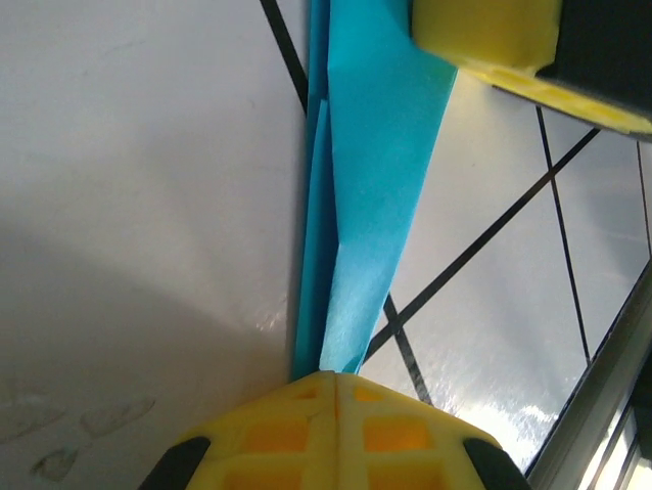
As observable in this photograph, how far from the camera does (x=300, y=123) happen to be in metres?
0.09

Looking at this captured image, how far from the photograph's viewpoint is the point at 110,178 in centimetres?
6.6

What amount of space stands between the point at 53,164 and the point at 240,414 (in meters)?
0.05

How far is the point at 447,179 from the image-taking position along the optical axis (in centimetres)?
12.0

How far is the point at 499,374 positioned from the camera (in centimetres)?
14.4

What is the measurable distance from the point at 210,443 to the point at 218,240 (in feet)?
0.12

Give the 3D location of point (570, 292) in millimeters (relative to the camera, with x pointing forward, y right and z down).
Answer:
(177, 108, 21)

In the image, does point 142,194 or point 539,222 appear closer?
point 142,194

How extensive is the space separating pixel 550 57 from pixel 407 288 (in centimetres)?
6.3

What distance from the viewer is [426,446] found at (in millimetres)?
66

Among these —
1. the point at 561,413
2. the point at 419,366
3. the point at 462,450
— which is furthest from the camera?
the point at 561,413

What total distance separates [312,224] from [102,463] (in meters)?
0.06

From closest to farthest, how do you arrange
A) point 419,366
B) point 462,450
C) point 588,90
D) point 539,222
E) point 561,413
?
1. point 462,450
2. point 588,90
3. point 419,366
4. point 539,222
5. point 561,413

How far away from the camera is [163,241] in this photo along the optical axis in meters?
0.07

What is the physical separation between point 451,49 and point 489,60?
11mm

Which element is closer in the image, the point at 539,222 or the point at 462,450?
the point at 462,450

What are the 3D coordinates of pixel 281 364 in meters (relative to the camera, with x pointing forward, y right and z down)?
(0.089, -0.010, 0.026)

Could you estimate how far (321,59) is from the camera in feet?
0.29

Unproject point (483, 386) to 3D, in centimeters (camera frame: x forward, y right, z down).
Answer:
(13.8, 5.4, 4.8)

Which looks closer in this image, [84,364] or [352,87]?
[84,364]

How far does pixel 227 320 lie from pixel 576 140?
0.17 metres

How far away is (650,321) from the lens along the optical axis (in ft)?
0.82

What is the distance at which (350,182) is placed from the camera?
0.313 ft
